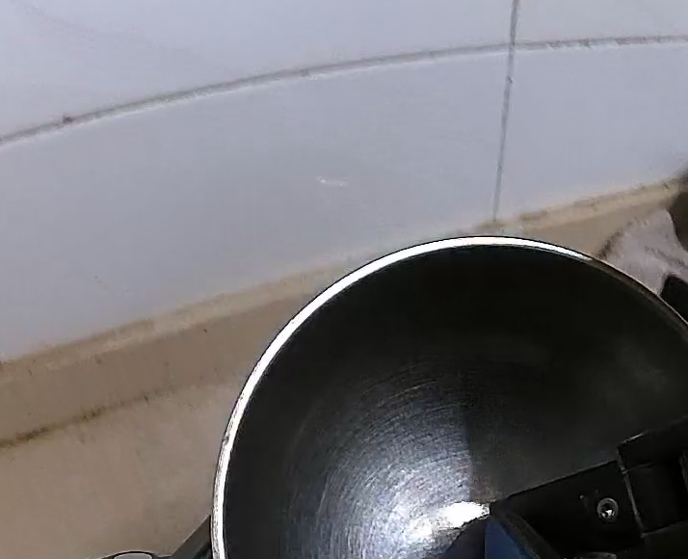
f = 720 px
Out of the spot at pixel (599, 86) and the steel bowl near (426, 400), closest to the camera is the steel bowl near (426, 400).
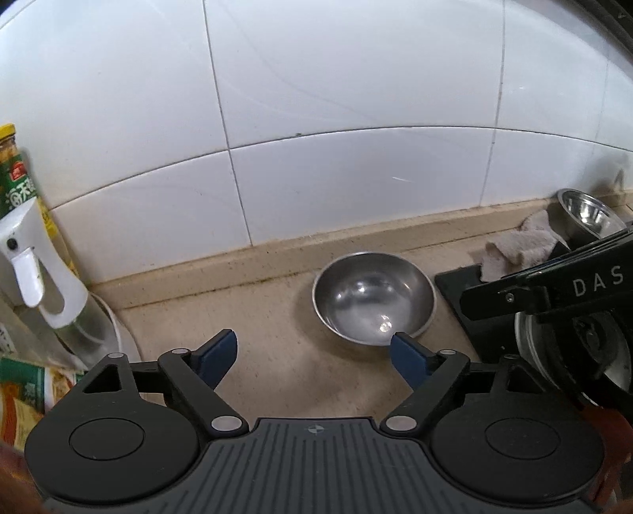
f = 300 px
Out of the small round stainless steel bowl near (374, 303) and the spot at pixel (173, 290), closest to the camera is the small round stainless steel bowl near (374, 303).
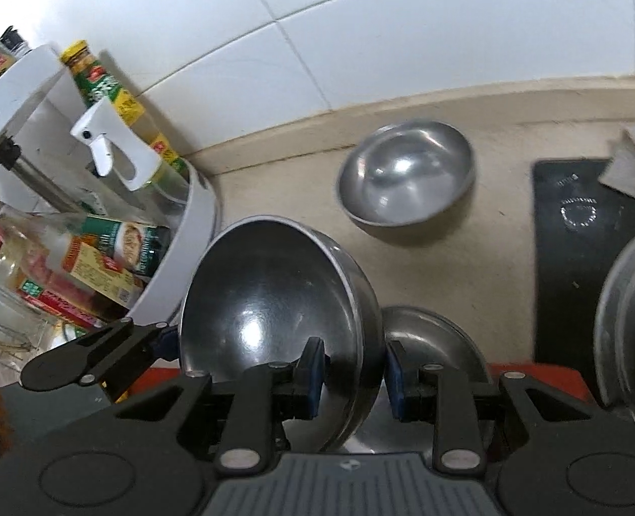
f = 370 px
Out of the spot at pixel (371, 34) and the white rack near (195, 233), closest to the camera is the spot at pixel (371, 34).
